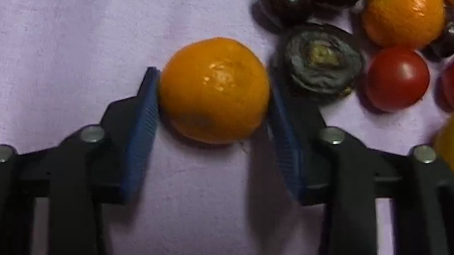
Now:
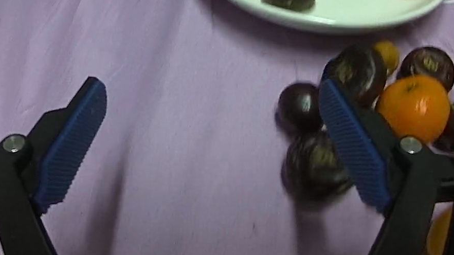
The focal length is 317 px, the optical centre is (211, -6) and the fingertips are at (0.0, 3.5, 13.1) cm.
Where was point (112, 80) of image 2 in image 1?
out of view
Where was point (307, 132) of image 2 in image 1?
[296, 25]
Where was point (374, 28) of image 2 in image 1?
out of view
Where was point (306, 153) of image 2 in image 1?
[299, 49]
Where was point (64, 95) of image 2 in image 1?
out of view
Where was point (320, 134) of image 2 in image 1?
[313, 28]
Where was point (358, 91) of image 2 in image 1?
out of view
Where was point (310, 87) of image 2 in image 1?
out of view
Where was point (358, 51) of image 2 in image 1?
out of view
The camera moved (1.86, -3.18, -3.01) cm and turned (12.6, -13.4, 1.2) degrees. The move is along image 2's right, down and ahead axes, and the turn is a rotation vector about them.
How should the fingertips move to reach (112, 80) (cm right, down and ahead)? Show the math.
In image 1: out of view, so can't triangulate
Estimated depth ≈ 20.3 cm
Right of the camera ≈ -6.8 cm
Down from the camera ≈ 5.9 cm
Offset = (right, down, depth) − fingertips = (-6.8, 5.9, 20.3) − (0.0, 3.5, 13.1) = (-6.8, 2.4, 7.2) cm
Would closing now pinch that exact spot? no
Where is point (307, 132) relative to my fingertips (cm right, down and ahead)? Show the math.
In image 1: (296, 25)
Lens distortion: too large to triangulate
Estimated depth ≈ 15.1 cm
Right of the camera ≈ 5.1 cm
Down from the camera ≈ 7.3 cm
Offset = (right, down, depth) − fingertips = (5.1, 7.3, 15.1) − (0.0, 3.5, 13.1) = (5.1, 3.8, 2.0) cm
Would closing now pinch that exact spot? no
